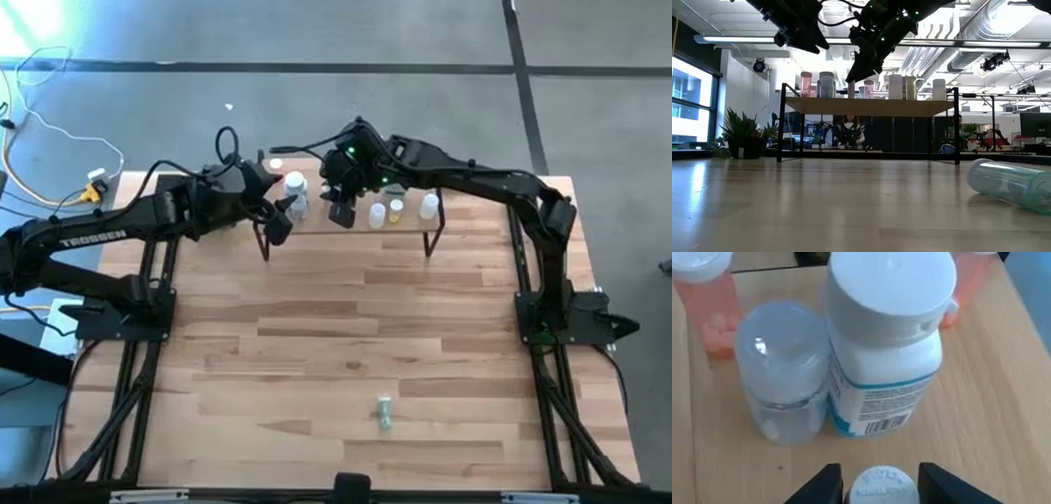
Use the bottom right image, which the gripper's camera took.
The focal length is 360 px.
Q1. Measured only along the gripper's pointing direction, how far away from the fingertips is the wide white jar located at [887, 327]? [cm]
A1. 1.2cm

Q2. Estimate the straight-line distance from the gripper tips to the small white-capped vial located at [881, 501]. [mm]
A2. 19mm

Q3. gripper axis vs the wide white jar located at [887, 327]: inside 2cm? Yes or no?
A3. No

